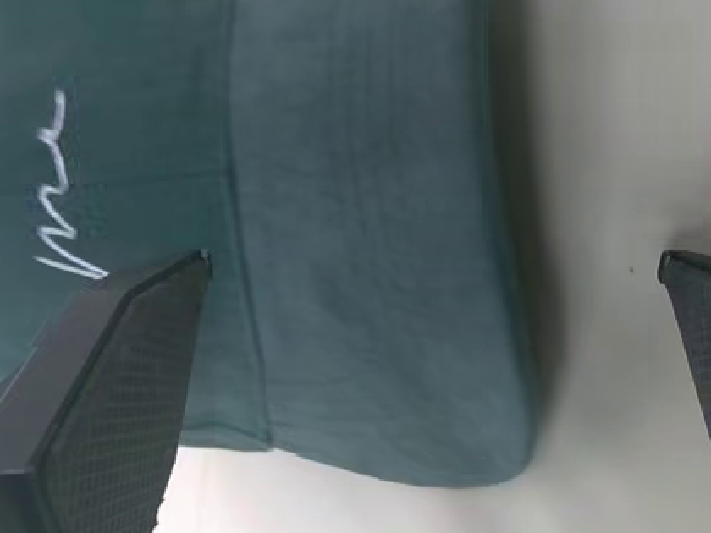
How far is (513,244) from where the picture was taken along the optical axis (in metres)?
0.140

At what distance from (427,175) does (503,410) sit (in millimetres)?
46

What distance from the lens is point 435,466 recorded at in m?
0.148

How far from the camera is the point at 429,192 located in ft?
0.380

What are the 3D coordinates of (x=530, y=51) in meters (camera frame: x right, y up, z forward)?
(0.035, 0.043, 0.128)

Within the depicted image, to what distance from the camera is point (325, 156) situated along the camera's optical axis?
0.434 ft

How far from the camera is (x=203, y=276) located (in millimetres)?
104

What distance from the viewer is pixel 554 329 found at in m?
0.131

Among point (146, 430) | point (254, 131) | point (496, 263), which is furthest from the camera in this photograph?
point (254, 131)

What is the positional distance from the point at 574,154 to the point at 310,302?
6.4 cm

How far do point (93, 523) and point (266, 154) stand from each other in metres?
0.093

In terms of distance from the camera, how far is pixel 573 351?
0.416 ft

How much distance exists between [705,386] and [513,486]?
0.223ft

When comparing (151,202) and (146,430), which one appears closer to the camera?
(146,430)

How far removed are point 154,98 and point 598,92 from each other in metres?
0.105

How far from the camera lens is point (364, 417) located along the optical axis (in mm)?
154

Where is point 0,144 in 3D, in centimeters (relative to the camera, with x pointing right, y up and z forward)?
(-9.1, 3.1, 17.0)

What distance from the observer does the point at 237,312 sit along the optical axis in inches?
6.46

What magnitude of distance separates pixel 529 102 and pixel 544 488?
0.078m

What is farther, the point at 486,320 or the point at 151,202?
the point at 151,202

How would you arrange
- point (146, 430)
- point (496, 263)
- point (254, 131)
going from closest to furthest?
1. point (146, 430)
2. point (496, 263)
3. point (254, 131)

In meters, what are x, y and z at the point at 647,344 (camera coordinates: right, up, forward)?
(0.048, -0.013, 0.110)
